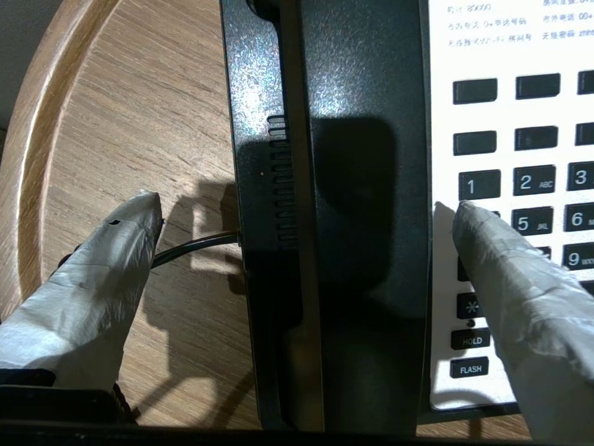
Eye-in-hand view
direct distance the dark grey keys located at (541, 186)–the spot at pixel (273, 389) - 13 cm
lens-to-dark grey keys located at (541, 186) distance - 16 cm
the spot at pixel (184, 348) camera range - 19 cm
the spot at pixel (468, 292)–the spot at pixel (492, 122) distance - 6 cm
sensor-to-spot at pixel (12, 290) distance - 16 cm
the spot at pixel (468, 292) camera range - 16 cm
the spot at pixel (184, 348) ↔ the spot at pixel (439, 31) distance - 17 cm
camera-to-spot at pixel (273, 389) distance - 17 cm
